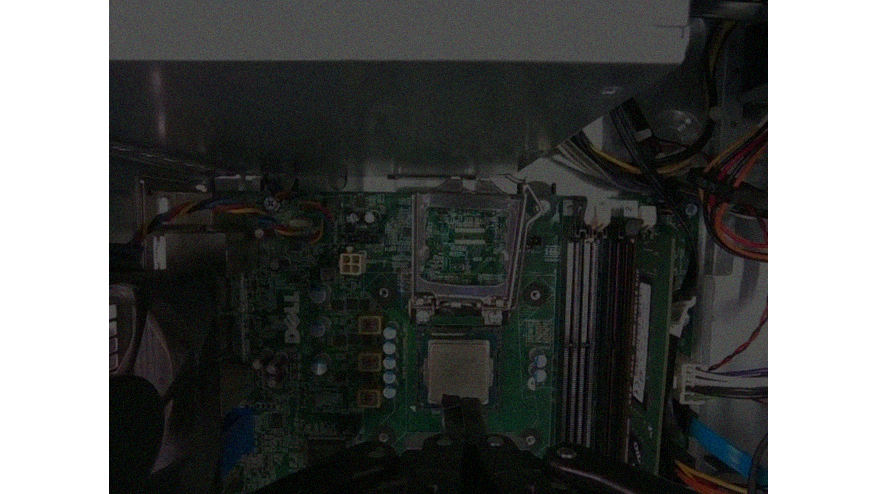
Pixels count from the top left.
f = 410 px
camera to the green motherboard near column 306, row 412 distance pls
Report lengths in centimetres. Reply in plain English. The green motherboard near column 306, row 412 sits 20.8 centimeters from the camera.
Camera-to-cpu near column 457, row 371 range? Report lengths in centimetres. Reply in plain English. Along the camera's viewing axis, the cpu near column 457, row 371 is 20.0 centimeters out.
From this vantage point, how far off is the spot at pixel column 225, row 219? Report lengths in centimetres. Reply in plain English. The scene depth at the spot at pixel column 225, row 219 is 18.4 centimeters.
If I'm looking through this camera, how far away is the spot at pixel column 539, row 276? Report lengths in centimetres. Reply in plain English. The spot at pixel column 539, row 276 sits 20.3 centimeters from the camera.
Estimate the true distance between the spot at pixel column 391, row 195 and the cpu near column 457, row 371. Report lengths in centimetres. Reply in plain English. The 3D distance between the spot at pixel column 391, row 195 and the cpu near column 457, row 371 comes to 9.2 centimeters.
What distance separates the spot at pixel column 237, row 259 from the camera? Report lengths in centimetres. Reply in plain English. From the lens, the spot at pixel column 237, row 259 is about 18.2 centimeters away.
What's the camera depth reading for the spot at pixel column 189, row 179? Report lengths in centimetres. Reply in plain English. Seen from the camera, the spot at pixel column 189, row 179 lies at a depth of 18.9 centimeters.
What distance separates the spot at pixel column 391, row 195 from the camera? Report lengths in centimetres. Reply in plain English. Along the camera's viewing axis, the spot at pixel column 391, row 195 is 20.0 centimeters out.
